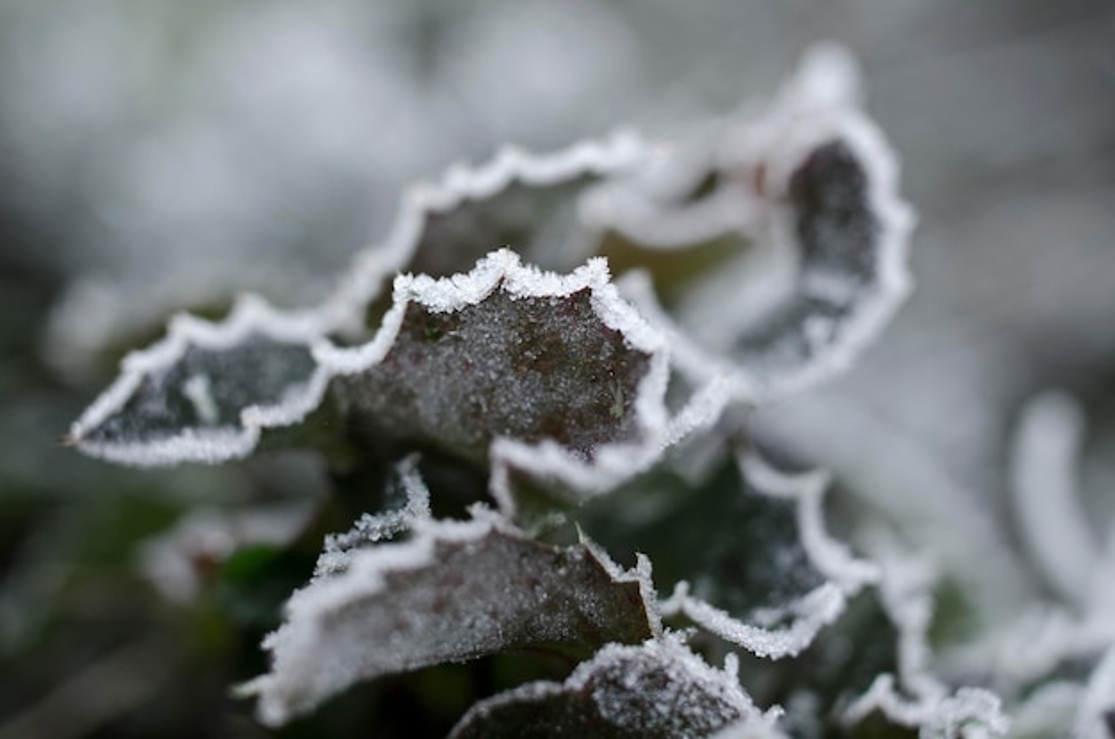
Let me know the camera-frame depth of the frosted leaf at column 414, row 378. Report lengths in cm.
The frosted leaf at column 414, row 378 sits about 12.2 centimetres away.

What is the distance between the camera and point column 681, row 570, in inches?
It's 5.4 inches away.

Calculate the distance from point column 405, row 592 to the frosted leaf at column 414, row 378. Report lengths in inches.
~0.7 inches

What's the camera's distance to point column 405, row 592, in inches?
About 4.3 inches from the camera.

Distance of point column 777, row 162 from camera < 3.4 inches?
no

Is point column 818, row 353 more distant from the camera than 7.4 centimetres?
yes

